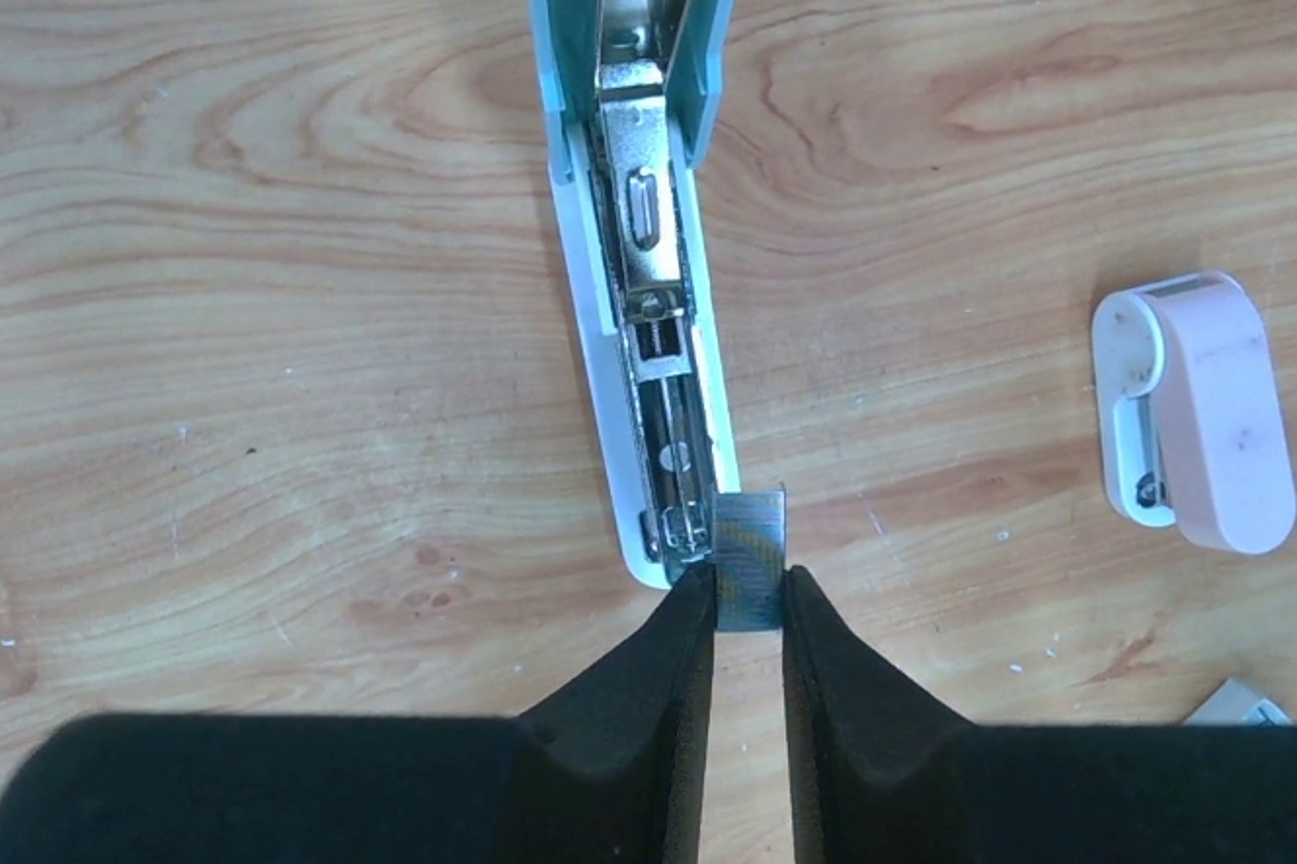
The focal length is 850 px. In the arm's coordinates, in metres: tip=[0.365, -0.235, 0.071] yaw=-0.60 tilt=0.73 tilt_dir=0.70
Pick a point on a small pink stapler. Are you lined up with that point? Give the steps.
Small pink stapler: pixel (1196, 410)
Going straight down, the gripper lands at: (746, 581)
Error right in the image: about 0.110 m
Error up in the image: about 0.028 m
Image right, in the arm's axes = (cos(yaw), sin(yaw)) = (cos(-0.60), sin(-0.60)) = (0.825, -0.565)
Image up, in the arm's axes = (-sin(yaw), cos(yaw)) = (0.565, 0.825)
Move = error right * image right + error up * image up = 0.110 * (0.825, -0.565) + 0.028 * (0.565, 0.825) = (0.107, -0.039) m
New position = tip + move = (0.365, -0.235) + (0.107, -0.039) = (0.472, -0.274) m
Length of the move = sqrt(0.107^2 + (-0.039)^2) = 0.114 m
Lined up (within 0.02 m)? 0.114 >= 0.02, so no
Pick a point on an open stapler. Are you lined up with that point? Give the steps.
Open stapler: pixel (640, 293)
Going straight down, the gripper lands at: (746, 581)
Error right in the image: about -0.016 m
Error up in the image: about 0.050 m
Image right, in the arm's axes = (cos(yaw), sin(yaw)) = (cos(-0.60), sin(-0.60)) = (0.825, -0.565)
Image up, in the arm's axes = (-sin(yaw), cos(yaw)) = (0.565, 0.825)
Move = error right * image right + error up * image up = -0.016 * (0.825, -0.565) + 0.050 * (0.565, 0.825) = (0.015, 0.050) m
New position = tip + move = (0.365, -0.235) + (0.015, 0.050) = (0.380, -0.185) m
Length of the move = sqrt(0.015^2 + 0.050^2) = 0.052 m
Lined up (within 0.02 m)? 0.052 >= 0.02, so no
